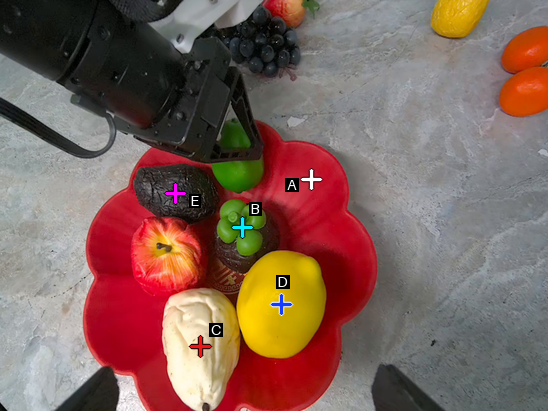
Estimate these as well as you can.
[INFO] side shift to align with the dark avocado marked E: 2.4 in left
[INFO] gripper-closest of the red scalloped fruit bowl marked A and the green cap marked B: the green cap
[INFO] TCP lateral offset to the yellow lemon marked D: 1.1 in right
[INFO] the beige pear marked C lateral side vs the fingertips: left
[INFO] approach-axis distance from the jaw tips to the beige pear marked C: 3.0 in
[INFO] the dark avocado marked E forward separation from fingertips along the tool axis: 7.3 in
